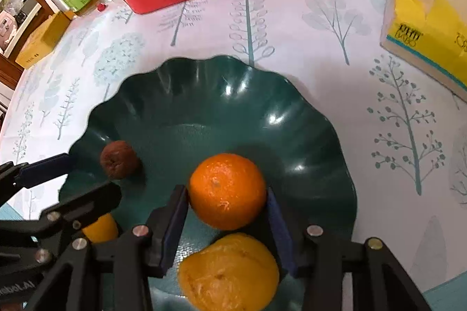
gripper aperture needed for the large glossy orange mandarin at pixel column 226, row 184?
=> 1.7 inches
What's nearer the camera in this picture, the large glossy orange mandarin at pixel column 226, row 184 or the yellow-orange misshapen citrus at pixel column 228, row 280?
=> the yellow-orange misshapen citrus
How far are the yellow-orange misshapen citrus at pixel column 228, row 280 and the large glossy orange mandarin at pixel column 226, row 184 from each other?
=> 1.9 inches
